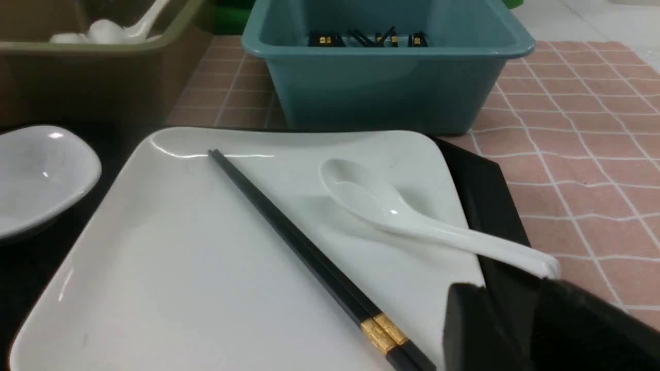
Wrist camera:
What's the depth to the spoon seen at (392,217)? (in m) 0.327 m
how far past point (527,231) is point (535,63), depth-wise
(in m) 0.224 m
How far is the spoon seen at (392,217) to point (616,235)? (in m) 0.164 m
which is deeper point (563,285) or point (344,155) point (344,155)
